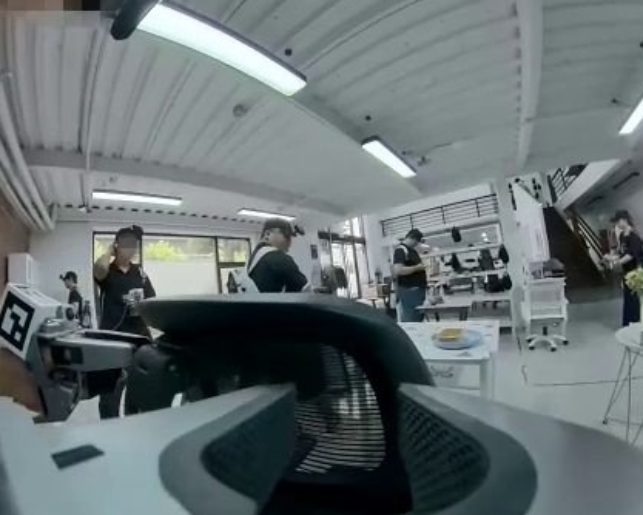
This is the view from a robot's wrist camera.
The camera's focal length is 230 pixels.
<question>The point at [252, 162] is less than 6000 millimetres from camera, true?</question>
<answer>Yes.</answer>
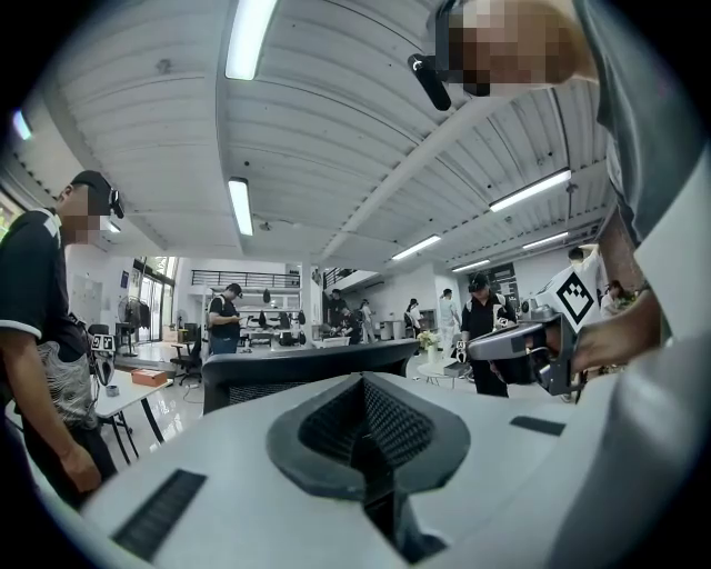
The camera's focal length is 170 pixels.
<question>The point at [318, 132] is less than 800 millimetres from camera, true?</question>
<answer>No.</answer>
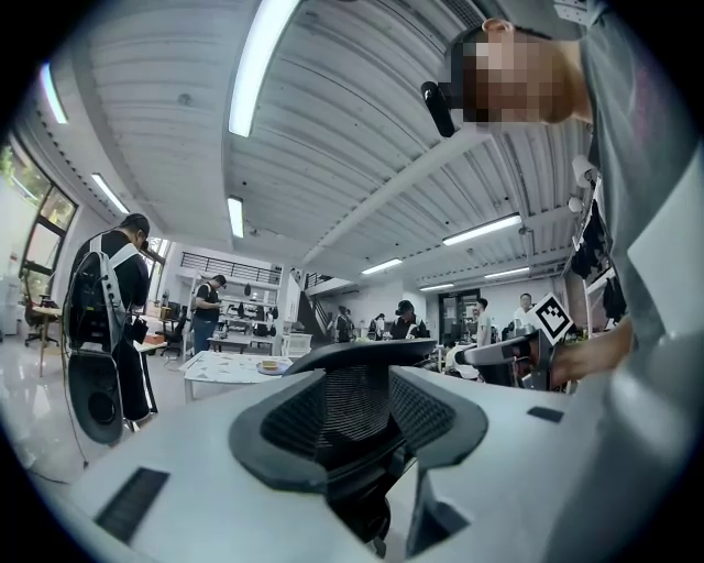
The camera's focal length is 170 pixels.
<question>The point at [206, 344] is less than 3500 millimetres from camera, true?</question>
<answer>Yes.</answer>
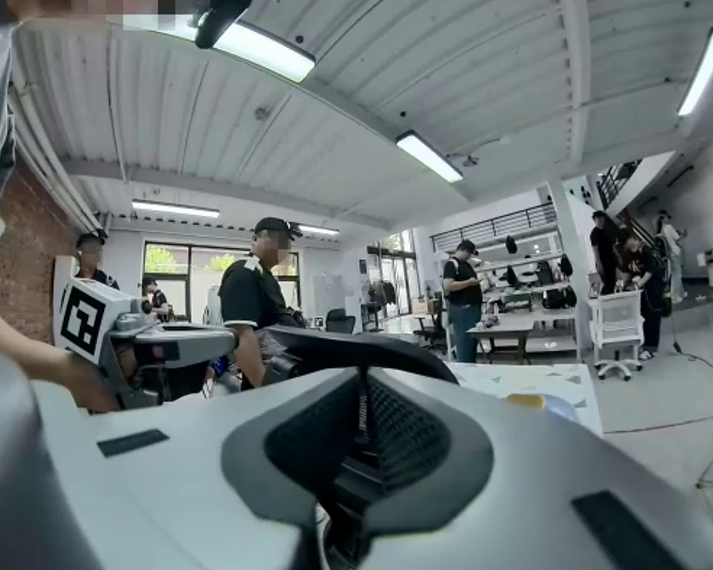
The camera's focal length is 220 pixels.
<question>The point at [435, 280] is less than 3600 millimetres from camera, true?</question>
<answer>No.</answer>
